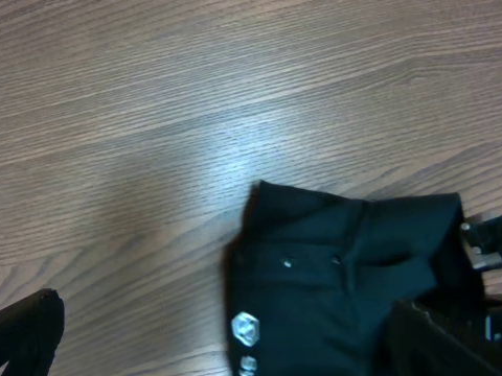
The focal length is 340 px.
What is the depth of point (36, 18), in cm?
30.8
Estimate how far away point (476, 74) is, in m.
0.347
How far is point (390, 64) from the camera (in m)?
0.338
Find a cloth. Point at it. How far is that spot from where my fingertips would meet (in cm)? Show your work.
Where the fingertips would meet: pixel (224, 309), depth ~ 9.5 cm
Cloth: pixel (335, 255), depth ~ 29.4 cm
Forward = object depth - fingertip depth = 29.4 - 9.5 = 19.9 cm
Right of the fingertips ~ 9.3 cm
Down from the fingertips ~ 2.4 cm
Straight-line distance = sqrt(forward**2 + right**2 + down**2) = sqrt(19.9**2 + 9.3**2 + 2.4**2) = 22.1 cm
